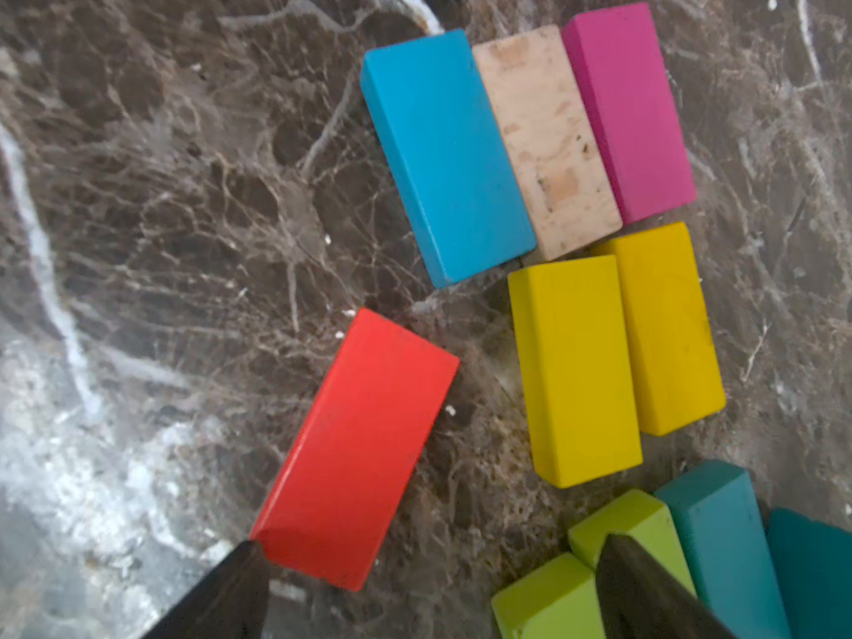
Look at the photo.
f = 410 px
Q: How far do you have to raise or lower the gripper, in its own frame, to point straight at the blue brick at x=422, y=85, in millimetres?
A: It's 92 millimetres up.
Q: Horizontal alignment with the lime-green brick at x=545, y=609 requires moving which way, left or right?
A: Looks like right.
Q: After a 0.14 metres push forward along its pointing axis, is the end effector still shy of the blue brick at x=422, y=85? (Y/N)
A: N
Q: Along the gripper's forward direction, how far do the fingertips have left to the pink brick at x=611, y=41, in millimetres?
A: 87 millimetres more.
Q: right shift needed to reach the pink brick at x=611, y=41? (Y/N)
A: Y
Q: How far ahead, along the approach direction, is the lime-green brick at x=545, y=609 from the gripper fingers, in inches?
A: That'd be 0.3 inches.
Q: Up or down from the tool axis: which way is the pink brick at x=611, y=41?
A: You'd move up.
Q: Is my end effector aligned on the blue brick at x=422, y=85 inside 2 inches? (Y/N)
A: N
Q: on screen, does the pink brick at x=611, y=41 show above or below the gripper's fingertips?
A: In the image, the pink brick at x=611, y=41 is above the gripper's fingertips.
